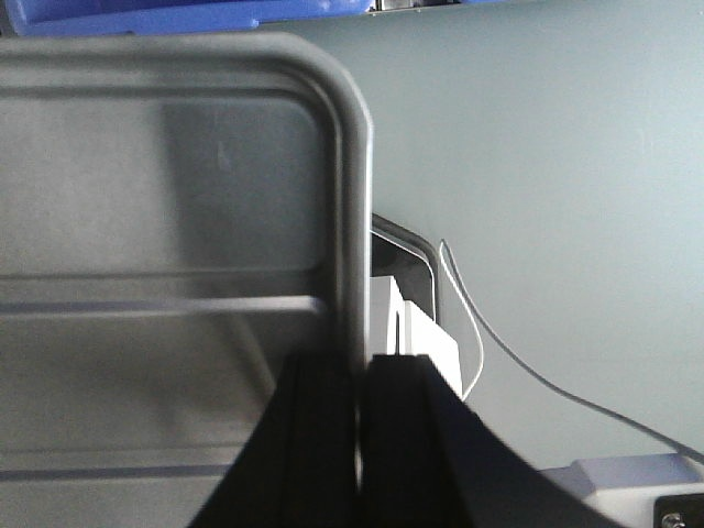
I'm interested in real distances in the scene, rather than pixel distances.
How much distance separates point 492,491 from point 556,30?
96.2 cm

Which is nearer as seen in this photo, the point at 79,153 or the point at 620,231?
the point at 79,153

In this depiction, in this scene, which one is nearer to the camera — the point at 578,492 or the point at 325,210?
the point at 325,210

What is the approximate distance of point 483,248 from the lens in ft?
3.33

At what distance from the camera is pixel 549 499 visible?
0.07m

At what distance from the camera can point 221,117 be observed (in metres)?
0.11

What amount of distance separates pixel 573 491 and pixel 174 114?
404mm

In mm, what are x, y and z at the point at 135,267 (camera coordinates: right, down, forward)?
(-48, 5, 121)

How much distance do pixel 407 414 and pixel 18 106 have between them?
9.6cm

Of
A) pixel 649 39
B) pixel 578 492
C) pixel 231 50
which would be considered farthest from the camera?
pixel 649 39

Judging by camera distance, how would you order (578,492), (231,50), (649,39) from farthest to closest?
(649,39) > (578,492) > (231,50)

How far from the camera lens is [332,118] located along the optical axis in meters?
0.11

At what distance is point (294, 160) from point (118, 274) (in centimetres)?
4.8

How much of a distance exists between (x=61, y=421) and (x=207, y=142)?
0.278 ft

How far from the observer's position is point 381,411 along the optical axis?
9.8cm

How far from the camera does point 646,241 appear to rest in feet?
3.55

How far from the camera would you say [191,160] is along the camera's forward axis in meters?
0.11

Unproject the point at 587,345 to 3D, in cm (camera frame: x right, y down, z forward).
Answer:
(45.6, 19.1, 105.2)

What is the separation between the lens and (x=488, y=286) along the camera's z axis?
105.9cm

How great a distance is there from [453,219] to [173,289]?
0.93 metres

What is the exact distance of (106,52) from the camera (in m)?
0.10

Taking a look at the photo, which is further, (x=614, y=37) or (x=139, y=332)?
(x=614, y=37)

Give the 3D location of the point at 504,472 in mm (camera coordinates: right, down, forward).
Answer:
(21, 31, 76)
